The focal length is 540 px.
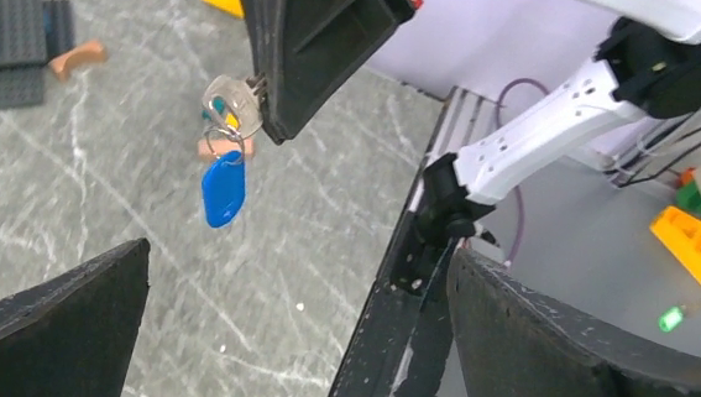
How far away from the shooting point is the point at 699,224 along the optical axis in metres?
0.835

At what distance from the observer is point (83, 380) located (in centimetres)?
10.6

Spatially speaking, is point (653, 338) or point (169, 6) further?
point (169, 6)

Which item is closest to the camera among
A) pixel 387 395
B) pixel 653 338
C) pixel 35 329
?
pixel 35 329

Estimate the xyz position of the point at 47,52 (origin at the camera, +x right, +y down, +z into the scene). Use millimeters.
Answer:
(-425, -205, 718)

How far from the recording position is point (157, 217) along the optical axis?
26.82 inches

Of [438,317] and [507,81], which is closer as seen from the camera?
[438,317]

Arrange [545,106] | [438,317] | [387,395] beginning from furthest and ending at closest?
1. [438,317]
2. [387,395]
3. [545,106]

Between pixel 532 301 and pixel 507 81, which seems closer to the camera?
pixel 532 301

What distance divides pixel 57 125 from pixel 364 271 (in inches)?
18.37

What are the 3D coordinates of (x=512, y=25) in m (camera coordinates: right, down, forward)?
(0.237, -0.254, 0.793)

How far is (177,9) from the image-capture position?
870mm

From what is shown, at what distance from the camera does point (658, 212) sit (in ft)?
2.899

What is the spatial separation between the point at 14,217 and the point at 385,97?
56.5 centimetres

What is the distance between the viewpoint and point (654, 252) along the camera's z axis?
83.9cm

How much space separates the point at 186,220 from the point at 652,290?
0.675 meters

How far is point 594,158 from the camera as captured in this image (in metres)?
0.899

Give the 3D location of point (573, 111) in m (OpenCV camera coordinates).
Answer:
(0.214, -0.084, 0.526)

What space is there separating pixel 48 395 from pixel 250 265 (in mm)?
593

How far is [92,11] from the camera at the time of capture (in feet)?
2.706

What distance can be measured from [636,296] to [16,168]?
87.3 cm

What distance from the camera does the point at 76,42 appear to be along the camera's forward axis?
31.03 inches

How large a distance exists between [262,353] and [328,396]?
91mm
